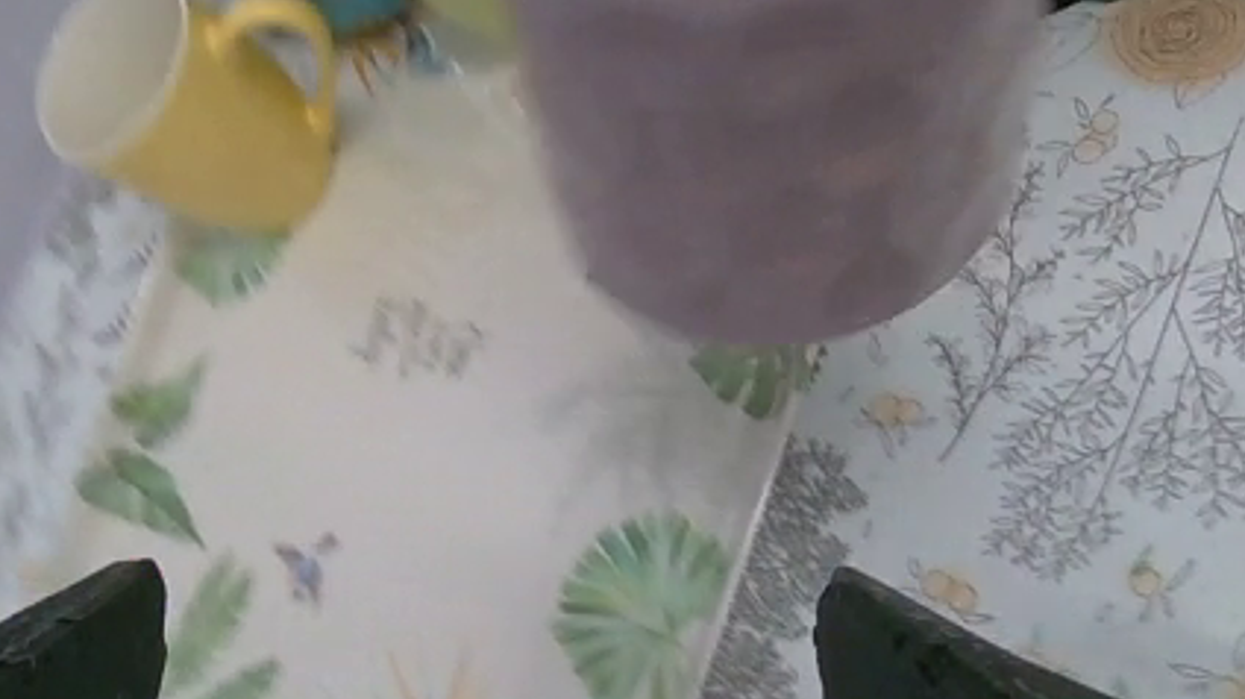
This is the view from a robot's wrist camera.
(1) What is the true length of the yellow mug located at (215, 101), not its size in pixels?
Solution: It measures roughly 11.9 cm.
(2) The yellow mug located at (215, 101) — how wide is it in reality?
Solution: 7.8 cm or so.
